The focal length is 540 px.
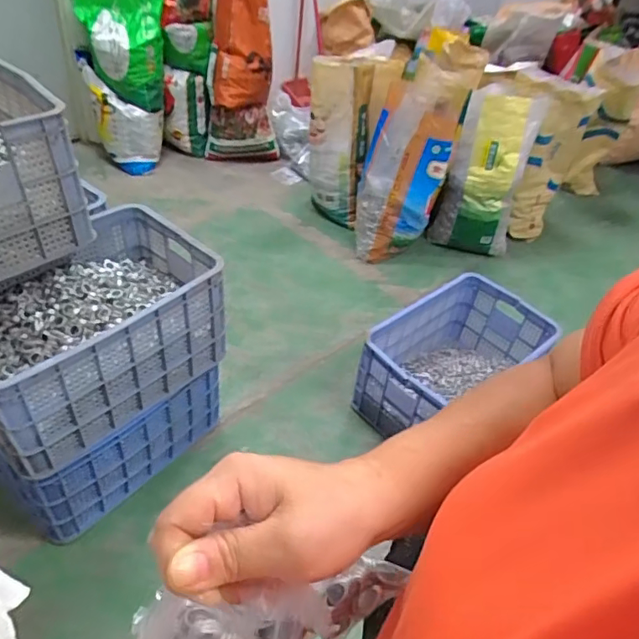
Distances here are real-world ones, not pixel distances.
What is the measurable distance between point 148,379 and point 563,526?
1104 millimetres

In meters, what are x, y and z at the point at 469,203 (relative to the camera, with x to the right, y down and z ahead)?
(0.551, -0.427, 1.979)

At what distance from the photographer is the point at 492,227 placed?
202.6 cm

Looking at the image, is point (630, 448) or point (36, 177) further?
point (36, 177)

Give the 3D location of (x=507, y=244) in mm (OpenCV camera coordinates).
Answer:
(753, -300, 2152)

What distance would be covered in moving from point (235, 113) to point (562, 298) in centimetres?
182.8

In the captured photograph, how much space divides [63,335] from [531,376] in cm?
100.2

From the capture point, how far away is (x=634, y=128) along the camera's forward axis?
212.6cm

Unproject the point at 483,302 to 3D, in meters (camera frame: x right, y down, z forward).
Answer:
(0.520, -0.055, 1.706)

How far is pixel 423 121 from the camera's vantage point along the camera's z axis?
1734mm

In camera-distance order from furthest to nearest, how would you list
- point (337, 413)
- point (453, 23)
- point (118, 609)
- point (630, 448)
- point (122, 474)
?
point (453, 23) → point (337, 413) → point (122, 474) → point (118, 609) → point (630, 448)

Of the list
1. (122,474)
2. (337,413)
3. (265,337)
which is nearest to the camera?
(122,474)

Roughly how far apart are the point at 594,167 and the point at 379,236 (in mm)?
1023

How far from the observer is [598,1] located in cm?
201.8

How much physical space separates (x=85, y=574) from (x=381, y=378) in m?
0.834

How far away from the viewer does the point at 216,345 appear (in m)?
1.333

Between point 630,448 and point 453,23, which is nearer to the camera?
point 630,448

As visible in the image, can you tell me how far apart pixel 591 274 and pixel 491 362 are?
0.652 meters

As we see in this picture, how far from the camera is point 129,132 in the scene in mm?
2686

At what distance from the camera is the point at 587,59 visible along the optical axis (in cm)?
206.8

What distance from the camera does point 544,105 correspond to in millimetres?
1673

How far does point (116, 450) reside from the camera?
122.0cm

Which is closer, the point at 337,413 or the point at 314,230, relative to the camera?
the point at 337,413
